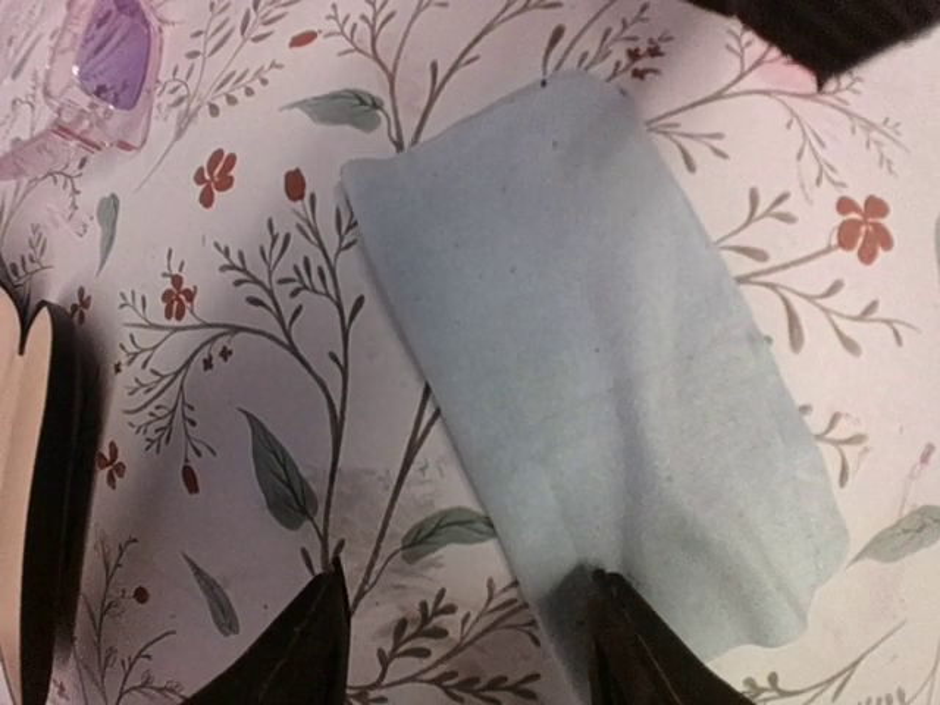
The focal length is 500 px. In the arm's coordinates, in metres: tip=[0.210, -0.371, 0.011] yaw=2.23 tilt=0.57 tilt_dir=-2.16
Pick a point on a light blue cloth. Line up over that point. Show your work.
Light blue cloth: pixel (635, 441)
Spot straight below the gripper: (473, 585)
Gap right in the image ≈ 0.033 m
Gap up in the image ≈ 0.033 m
Image right, in the arm's axes = (cos(yaw), sin(yaw)) = (cos(2.23), sin(2.23)) = (-0.612, 0.790)
Image up, in the arm's axes = (-sin(yaw), cos(yaw)) = (-0.790, -0.612)
Move = gap right * image right + gap up * image up = 0.033 * (-0.612, 0.790) + 0.033 * (-0.790, -0.612) = (-0.046, 0.006) m
Goal = tip + move = (0.210, -0.371) + (-0.046, 0.006) = (0.164, -0.365) m
Length of the move = sqrt((-0.046)^2 + 0.006^2) = 0.046 m
Lined up to begin with (within 0.02 m)? 0.046 >= 0.02, so no
